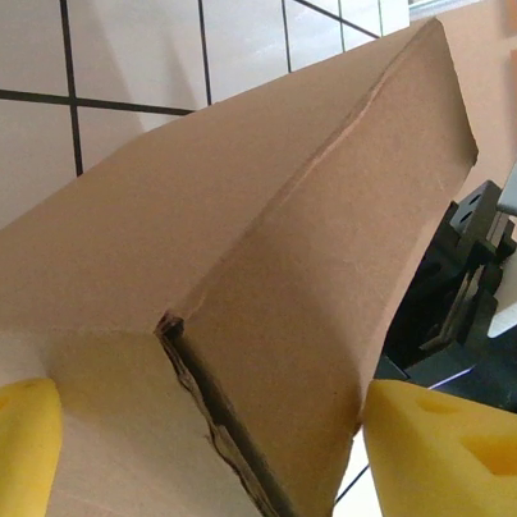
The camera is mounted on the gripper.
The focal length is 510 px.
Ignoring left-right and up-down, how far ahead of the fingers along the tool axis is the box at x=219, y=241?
0.7 cm
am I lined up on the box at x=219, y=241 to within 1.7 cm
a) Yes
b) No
b) No
